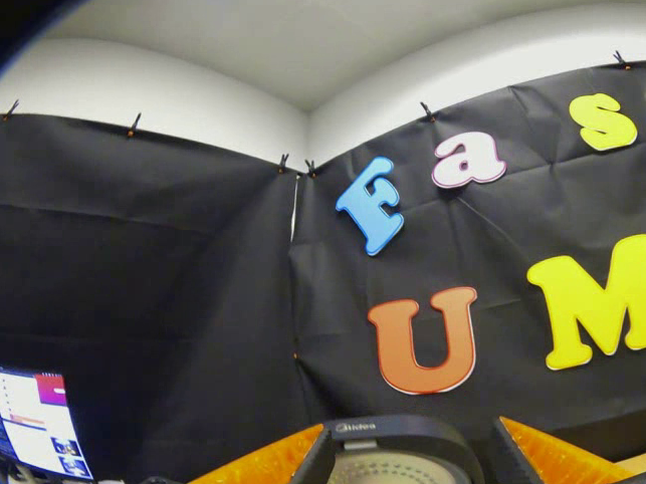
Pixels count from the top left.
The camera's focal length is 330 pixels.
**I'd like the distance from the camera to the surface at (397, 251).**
approximately 0.877 m

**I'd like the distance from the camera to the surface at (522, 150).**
approximately 0.700 m

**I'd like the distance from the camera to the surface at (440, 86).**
approximately 1.285 m

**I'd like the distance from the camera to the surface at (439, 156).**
approximately 0.883 m

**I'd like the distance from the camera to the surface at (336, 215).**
approximately 1.099 m

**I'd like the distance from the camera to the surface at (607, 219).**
approximately 0.491 m

